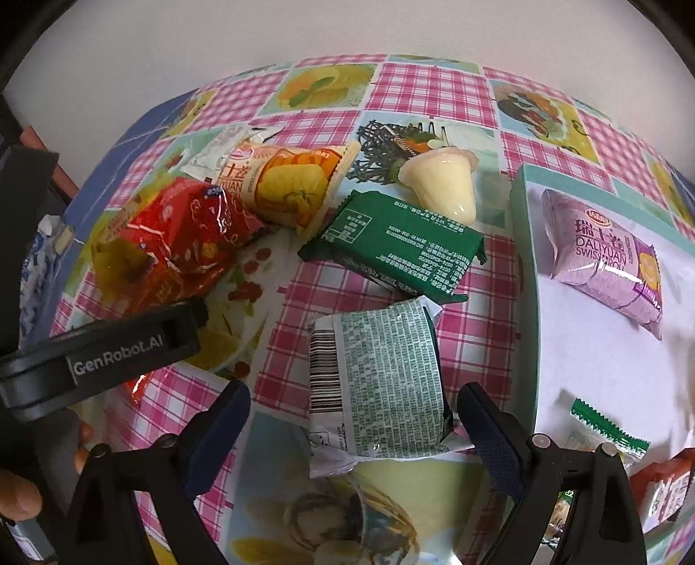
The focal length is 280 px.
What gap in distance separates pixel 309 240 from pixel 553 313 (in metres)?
0.132

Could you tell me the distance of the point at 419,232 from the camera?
121mm

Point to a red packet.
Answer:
(668, 487)

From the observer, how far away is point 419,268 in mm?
111

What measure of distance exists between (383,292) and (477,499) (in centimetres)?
11.4

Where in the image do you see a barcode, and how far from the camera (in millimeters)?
(324, 374), 97 millimeters

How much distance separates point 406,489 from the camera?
93 mm

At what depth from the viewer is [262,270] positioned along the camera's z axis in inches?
6.05

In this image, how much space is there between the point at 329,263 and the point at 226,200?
0.222 ft

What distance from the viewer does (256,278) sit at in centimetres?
15.2

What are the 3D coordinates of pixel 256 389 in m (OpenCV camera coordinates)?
(-0.045, 0.052, 0.123)

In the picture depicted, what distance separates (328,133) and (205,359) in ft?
0.623

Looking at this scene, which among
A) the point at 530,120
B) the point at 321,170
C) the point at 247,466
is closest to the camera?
the point at 247,466

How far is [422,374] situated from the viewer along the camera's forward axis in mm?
93

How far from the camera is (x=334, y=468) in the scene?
0.091 metres

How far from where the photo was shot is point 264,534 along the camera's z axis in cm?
8.8

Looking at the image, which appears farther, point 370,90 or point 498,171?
point 370,90

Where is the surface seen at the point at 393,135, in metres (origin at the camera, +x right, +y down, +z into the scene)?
(0.036, -0.116, 0.193)

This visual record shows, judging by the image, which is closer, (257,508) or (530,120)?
(257,508)
